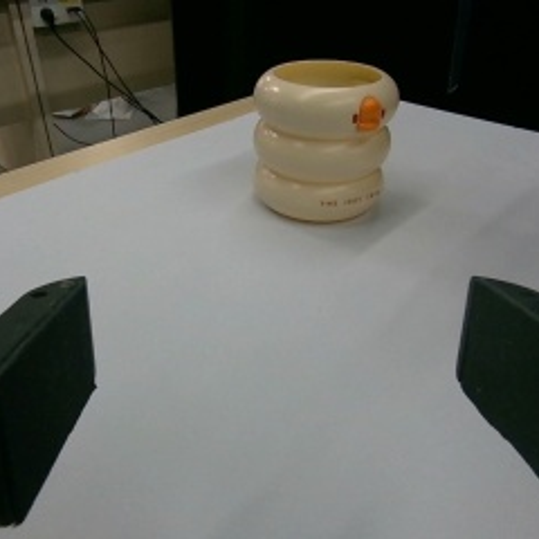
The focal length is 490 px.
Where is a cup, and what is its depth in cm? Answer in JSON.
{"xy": [326, 99], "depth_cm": 31.5}
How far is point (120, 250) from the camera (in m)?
0.344
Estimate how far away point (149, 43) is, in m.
1.717
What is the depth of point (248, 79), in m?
1.442
